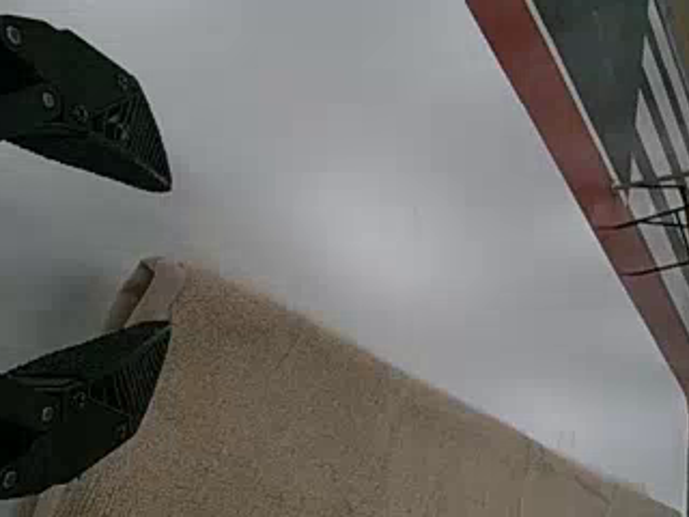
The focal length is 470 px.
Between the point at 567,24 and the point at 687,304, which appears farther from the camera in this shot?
the point at 687,304

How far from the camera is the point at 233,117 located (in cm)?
26.7

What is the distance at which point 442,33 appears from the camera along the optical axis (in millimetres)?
441

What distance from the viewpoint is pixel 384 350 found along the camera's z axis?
1.092ft

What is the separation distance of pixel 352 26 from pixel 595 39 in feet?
13.181

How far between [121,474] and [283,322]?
10.9 centimetres

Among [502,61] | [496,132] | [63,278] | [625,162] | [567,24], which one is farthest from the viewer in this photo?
[625,162]

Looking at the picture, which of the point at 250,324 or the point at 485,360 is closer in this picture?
the point at 250,324

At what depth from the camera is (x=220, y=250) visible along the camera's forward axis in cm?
25.2

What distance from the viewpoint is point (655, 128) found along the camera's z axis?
4.534m

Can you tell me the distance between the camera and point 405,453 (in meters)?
0.327

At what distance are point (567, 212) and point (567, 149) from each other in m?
2.579

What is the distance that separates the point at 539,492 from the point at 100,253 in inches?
17.52

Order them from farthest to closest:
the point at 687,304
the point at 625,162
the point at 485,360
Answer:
the point at 687,304, the point at 625,162, the point at 485,360

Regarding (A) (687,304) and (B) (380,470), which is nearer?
(B) (380,470)

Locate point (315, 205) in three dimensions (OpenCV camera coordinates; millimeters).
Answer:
(-19, -34, 303)

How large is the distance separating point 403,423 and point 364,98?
23.9 centimetres

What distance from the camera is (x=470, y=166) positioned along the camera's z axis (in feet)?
1.462

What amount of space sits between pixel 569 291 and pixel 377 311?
1.157 ft

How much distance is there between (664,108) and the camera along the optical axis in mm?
4890

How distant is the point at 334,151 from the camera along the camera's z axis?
32.2cm

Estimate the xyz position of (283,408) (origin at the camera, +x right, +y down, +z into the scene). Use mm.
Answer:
(-35, 84, 262)

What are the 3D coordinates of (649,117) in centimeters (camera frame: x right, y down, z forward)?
(286.7, -133.0, 440.0)
